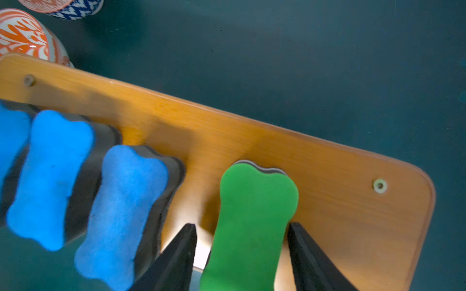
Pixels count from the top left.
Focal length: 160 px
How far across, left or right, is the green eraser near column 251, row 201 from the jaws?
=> 0.003 m right
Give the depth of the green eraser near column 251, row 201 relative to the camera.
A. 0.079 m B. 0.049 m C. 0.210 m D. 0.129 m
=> A
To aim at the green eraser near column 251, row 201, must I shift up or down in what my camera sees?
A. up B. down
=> A
